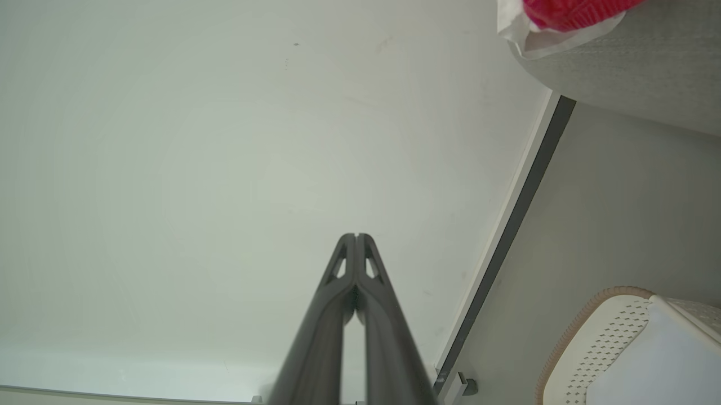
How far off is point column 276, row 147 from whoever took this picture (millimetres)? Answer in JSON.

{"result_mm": 599}

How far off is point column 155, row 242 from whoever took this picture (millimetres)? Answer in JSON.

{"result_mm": 708}

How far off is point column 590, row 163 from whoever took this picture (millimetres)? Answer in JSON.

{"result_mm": 542}

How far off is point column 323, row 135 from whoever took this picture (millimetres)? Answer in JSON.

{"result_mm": 591}

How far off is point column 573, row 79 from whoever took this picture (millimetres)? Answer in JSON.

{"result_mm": 252}

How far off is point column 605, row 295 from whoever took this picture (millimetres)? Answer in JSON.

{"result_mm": 345}

